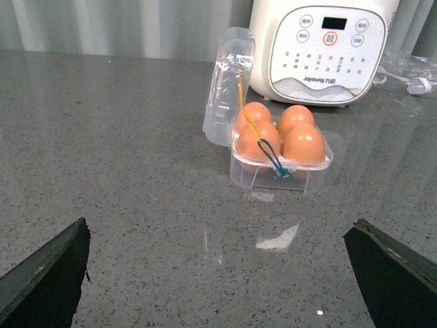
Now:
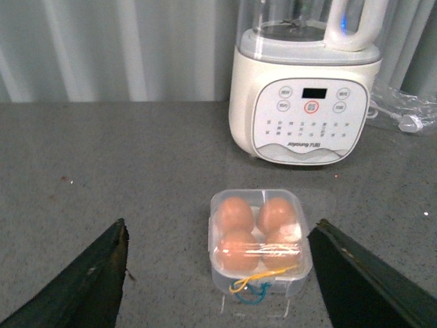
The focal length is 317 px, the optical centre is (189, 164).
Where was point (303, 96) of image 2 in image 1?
[323, 26]
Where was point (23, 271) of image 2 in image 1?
[38, 162]
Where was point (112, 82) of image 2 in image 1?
[127, 36]
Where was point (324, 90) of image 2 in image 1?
[344, 20]
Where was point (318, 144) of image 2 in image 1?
[334, 80]
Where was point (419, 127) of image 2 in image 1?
[427, 88]
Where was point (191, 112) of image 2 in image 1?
[204, 69]
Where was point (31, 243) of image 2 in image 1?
[45, 144]
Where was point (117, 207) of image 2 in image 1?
[132, 125]
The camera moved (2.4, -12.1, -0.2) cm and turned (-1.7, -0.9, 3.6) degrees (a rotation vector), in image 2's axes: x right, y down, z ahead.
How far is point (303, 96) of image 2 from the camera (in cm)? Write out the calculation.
In image 1: (323, 26)
Lens distortion: small
Without the rotation = (323, 26) rotated by (1.7, 0.9, -3.6) degrees = (321, 5)
Disparity in y = 5 − 96 = -91 px
Pixels from centre = 5 − 164 = -159 px
Depth = (focal length × move down − pixels from centre × move ahead) ÷ disparity = (317 × (-12.1) − (-159) × (-0.2)) ÷ (-91) = (-3835.7 − 31.8) ÷ (-91) = -3867.5 ÷ (-91) = 42.5 cm
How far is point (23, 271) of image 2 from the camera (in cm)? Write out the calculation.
In image 1: (38, 162)
Lens distortion: small
Without the rotation = (38, 162) rotated by (1.7, 0.9, -3.6) degrees = (44, 162)
Disparity in y = 162 − 271 = -109 px
Pixels from centre = 162 − 164 = -2 px
Depth = (focal length × move down − pixels from centre × move ahead) ÷ disparity = (317 × (-12.1) − (-2) × (-0.2)) ÷ (-109) = (-3835.7 − 0.4) ÷ (-109) = -3836.1 ÷ (-109) = 35.2 cm
